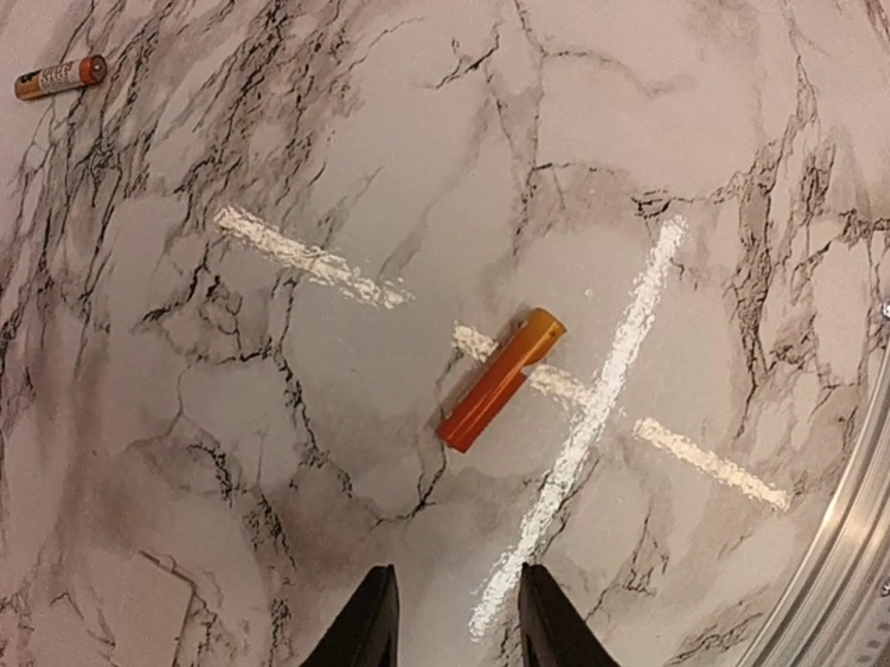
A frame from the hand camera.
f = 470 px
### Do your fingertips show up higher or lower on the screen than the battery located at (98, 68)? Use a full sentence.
The fingertips are lower in the image.

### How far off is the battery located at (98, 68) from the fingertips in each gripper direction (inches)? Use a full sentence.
In gripper coordinates, the offset from the fingertips to the battery located at (98, 68) is 4.9 in left, 5.1 in up and 3.0 in forward.

